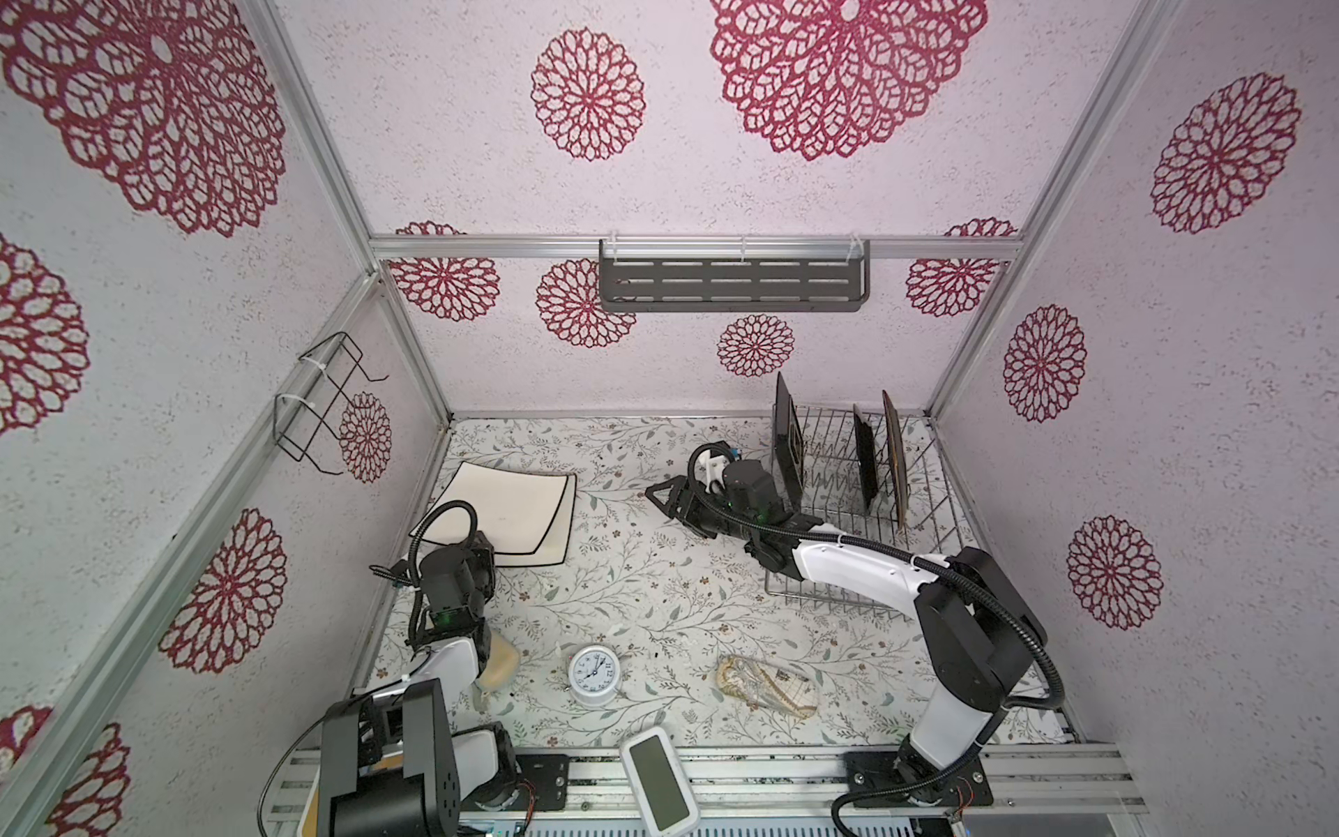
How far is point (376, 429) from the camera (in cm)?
100.3
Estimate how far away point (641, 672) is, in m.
0.863
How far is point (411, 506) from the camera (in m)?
1.132
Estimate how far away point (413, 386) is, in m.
1.157
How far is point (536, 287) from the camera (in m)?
1.027
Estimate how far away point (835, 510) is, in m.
1.044
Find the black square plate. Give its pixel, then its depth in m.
(788, 444), 0.922 m
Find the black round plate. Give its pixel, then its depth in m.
(865, 434), 0.953 m
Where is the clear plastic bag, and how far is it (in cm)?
(762, 688), 81.5 cm
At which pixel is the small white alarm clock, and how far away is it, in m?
(595, 674), 0.823 m
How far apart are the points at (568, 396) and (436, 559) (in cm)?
62.0
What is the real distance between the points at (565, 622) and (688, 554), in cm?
25.9
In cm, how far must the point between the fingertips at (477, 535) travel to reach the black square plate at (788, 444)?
56.5
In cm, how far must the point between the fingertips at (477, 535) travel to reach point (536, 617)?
18.1
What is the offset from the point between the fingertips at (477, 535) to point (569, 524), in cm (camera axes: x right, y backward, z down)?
13.3, -13.5, -0.2
